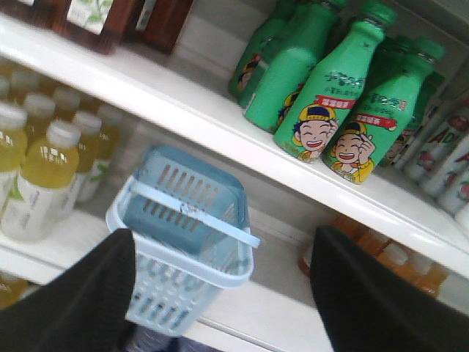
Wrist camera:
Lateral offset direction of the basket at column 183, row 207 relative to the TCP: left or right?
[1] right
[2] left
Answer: [2] left
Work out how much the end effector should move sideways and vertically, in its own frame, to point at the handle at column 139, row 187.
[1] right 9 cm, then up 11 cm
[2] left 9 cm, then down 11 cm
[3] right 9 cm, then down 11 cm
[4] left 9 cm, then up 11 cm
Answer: [2] left 9 cm, then down 11 cm
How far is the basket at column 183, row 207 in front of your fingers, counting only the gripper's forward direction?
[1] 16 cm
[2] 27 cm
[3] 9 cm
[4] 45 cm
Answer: [2] 27 cm
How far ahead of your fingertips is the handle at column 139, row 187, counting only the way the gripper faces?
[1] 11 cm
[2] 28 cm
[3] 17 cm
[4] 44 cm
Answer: [2] 28 cm
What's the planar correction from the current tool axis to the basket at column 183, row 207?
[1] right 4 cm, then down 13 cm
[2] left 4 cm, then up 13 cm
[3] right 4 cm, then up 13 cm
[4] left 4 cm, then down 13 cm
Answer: [4] left 4 cm, then down 13 cm
